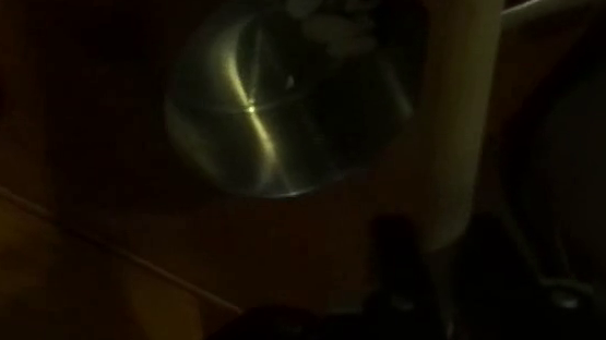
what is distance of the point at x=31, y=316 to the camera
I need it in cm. approximately 29.2 centimeters
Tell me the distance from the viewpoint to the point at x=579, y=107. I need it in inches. approximately 11.7 inches
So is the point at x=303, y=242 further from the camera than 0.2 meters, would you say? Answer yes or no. yes
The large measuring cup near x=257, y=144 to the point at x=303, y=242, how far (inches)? approximately 4.0 inches
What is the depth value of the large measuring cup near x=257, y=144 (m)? approximately 0.251 meters
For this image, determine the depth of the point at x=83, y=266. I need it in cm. approximately 31.5 centimeters
